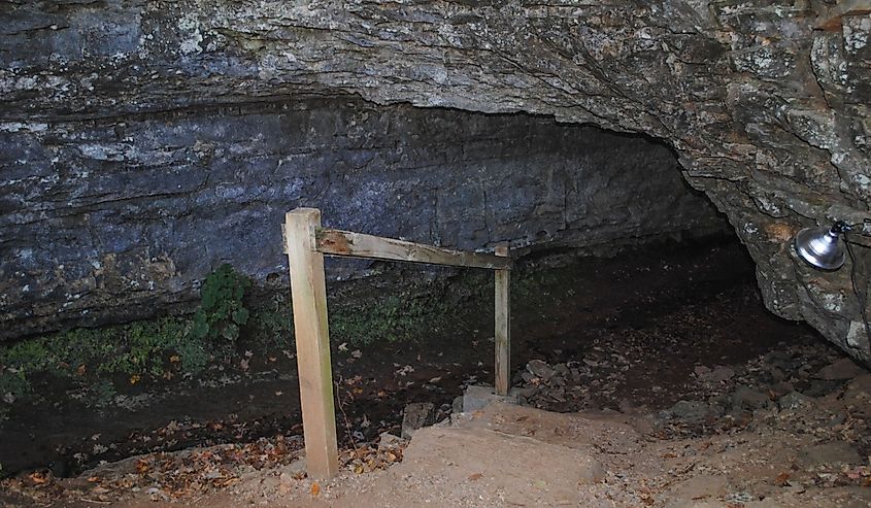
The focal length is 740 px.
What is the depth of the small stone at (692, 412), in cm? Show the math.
Edge pixels: (668, 410), (710, 410)
True size ~ 36.2 cm
Apparent size = 710 - 668 = 42 px
Depth = focal length * true size / apparent size = 740 * 36.2 / 42 = 637.8 cm
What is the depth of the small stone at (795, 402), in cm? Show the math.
Edge pixels: (778, 404), (812, 399)
True size ~ 27.0 cm
Apparent size = sqrt((812 - 778)**2 + (404 - 399)**2) = 34 px
Depth = focal length * true size / apparent size = 740 * 27.0 / 34 = 587.6 cm
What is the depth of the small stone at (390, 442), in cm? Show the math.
Edge pixels: (379, 438), (405, 444)
True size ~ 19.3 cm
Apparent size = sqrt((405 - 379)**2 + (444 - 438)**2) = 27 px
Depth = focal length * true size / apparent size = 740 * 19.3 / 27 = 529.0 cm
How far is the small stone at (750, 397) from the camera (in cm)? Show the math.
Edge pixels: (732, 394), (768, 403)
True size ~ 33.5 cm
Apparent size = sqrt((768 - 732)**2 + (403 - 394)**2) = 37 px
Depth = focal length * true size / apparent size = 740 * 33.5 / 37 = 670.0 cm
